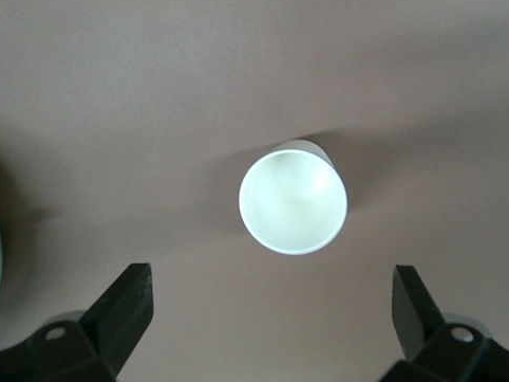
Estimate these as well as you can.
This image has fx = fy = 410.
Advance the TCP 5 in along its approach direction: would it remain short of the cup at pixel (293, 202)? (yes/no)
yes
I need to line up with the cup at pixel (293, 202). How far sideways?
right by 0.2 in
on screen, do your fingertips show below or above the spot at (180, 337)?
above
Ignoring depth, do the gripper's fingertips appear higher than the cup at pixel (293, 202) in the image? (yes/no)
no
